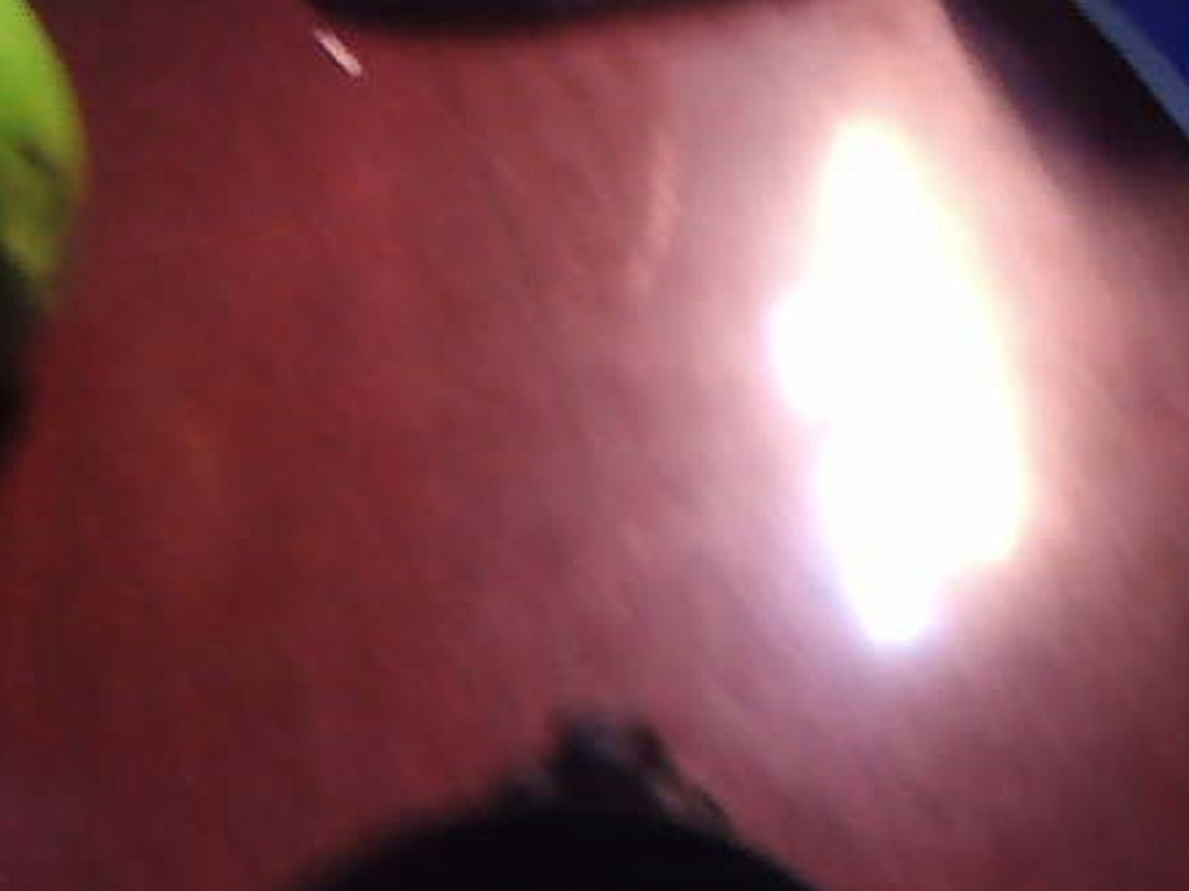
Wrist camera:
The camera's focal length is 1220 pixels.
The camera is 13.8 centimetres above the work surface.
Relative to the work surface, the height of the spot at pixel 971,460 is 0.0 centimetres.
